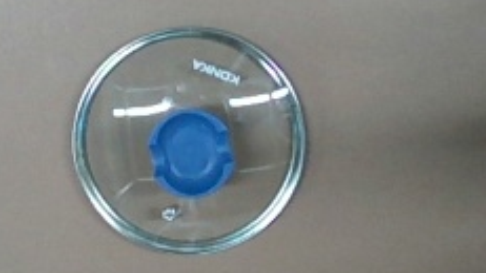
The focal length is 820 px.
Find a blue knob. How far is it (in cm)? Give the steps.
Position in the image: (188, 143)
Edge pixels: (182, 110), (200, 196)
Apparent size = sqrt((200 - 182)**2 + (196 - 110)**2) = 88 px
Physical size ~ 6.1 cm
Distance from the camera = focal length * physical size / apparent size = 820 * 6.1 / 88 = 56.8 cm
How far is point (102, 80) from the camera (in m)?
0.610
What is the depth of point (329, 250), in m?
0.622
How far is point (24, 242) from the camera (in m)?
0.624
